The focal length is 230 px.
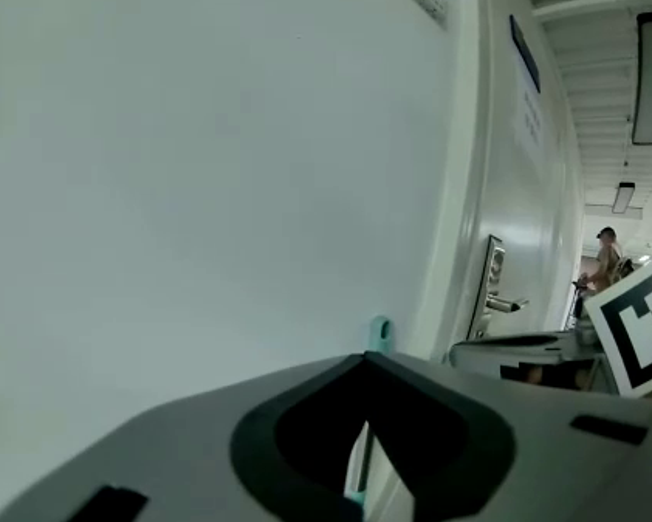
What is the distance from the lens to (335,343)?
24.0cm

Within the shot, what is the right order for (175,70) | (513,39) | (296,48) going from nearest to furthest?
(175,70) → (296,48) → (513,39)

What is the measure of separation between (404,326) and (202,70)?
0.341 m

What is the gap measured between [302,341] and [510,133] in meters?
0.576

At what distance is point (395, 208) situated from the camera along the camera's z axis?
0.247m

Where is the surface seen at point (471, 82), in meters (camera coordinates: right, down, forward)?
(0.210, -0.265, 0.246)

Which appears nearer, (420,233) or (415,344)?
(420,233)

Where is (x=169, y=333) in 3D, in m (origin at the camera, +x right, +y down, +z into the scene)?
(-0.116, 0.055, 0.160)

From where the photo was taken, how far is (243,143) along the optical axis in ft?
0.524

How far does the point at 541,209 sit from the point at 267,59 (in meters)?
0.905

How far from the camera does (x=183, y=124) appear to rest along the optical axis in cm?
13.7

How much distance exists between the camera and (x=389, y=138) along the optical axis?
0.734 ft

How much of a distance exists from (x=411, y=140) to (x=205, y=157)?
0.217 meters

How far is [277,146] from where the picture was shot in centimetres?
17.3

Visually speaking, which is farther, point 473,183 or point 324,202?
point 473,183

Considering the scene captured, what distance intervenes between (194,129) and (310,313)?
17.7cm

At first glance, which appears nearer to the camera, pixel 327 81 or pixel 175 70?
pixel 175 70

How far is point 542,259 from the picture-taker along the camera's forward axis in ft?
2.281

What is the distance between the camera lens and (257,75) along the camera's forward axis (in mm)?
150

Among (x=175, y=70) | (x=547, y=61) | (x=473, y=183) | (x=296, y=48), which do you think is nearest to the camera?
(x=175, y=70)

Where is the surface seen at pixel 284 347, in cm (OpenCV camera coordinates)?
(-3.9, 7.9, 21.1)

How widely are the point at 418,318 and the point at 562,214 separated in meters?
1.386

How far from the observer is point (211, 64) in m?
0.132
